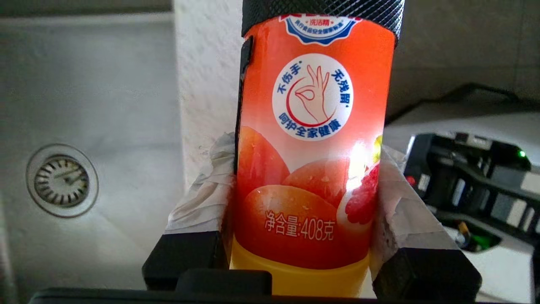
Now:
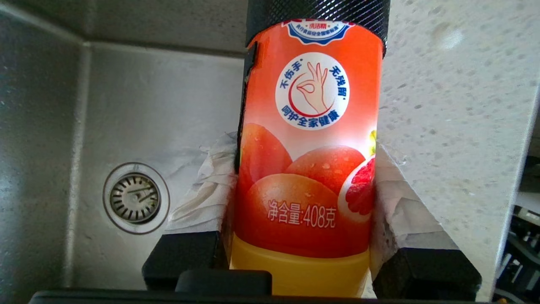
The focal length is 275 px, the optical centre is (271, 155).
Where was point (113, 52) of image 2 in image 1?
[3, 29]
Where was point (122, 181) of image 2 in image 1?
[45, 166]
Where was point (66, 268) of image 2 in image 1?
[5, 265]
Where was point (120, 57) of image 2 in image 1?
[13, 34]
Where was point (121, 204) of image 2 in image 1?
[50, 190]
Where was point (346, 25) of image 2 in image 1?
moved
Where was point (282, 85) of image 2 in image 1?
moved
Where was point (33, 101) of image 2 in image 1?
out of view
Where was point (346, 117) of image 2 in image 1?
moved
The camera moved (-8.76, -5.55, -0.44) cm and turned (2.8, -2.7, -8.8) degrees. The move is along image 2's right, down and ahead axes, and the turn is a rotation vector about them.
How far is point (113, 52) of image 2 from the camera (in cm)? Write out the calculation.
Match in image 1: (3, 29)
Lens distortion: small
With the camera's turn undone = (3, 29) rotated by (-2.8, 2.7, 8.8) degrees = (53, 14)
Shift in x = 53 - 113 = -60 px
Pixels from centre = 53 - 271 = -218 px
Depth = (focal length * move right - pixels from centre * move ahead) / shift = (275 * (-8.76) - (-218) * (-0.44)) / (-60) = (-2409 - 95.92) / (-60) = -2504.92 / (-60) = 41.7 cm
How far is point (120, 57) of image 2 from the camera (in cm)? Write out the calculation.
Match in image 1: (13, 34)
Lens distortion: small
With the camera's turn undone = (13, 34) rotated by (-2.8, 2.7, 8.8) degrees = (61, 20)
Shift in x = 61 - 120 = -59 px
Pixels from centre = 61 - 271 = -210 px
Depth = (focal length * move right - pixels from centre * move ahead) / shift = (275 * (-8.76) - (-210) * (-0.44)) / (-59) = (-2409 - 92.4) / (-59) = -2501.4 / (-59) = 42.4 cm
